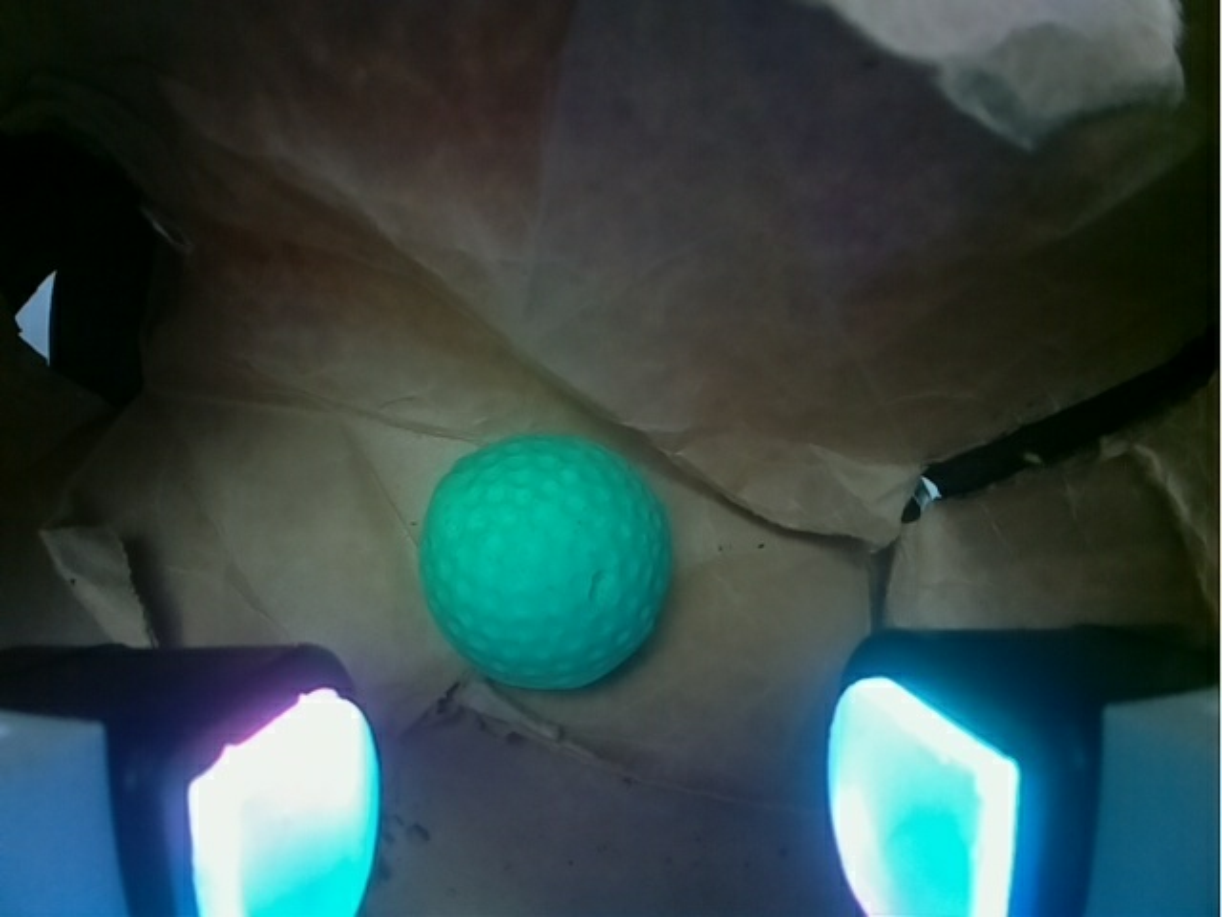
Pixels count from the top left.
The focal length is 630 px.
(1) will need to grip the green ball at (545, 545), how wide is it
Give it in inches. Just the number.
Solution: 1.4
